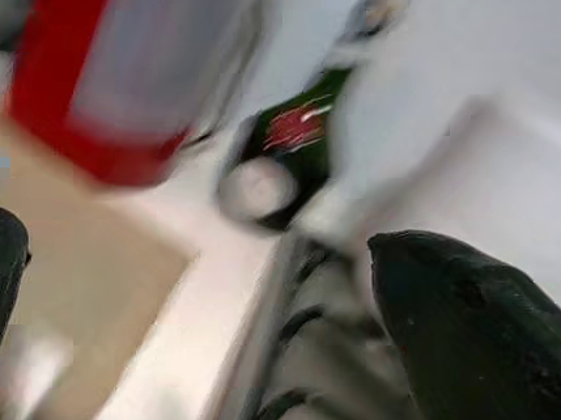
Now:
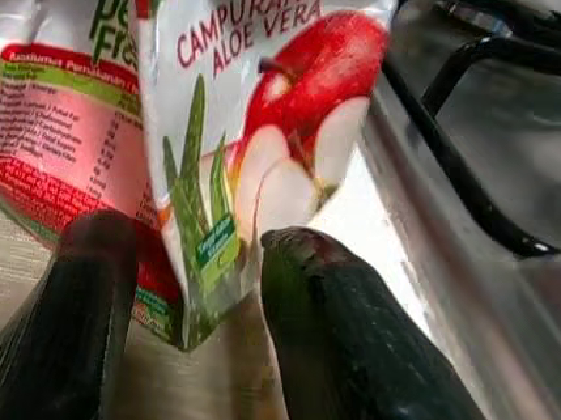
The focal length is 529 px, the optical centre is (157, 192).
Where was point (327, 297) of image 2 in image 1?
on the gripper
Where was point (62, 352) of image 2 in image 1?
on the gripper
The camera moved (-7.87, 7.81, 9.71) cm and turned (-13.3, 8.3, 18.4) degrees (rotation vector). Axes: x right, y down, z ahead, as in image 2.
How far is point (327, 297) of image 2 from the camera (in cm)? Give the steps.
Match in image 1: it moves with the camera, so can't triangulate
Depth by eye ≈ 7.1 cm
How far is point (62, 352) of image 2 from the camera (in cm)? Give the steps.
Match in image 1: it moves with the camera, so can't triangulate
Depth by eye ≈ 6.3 cm
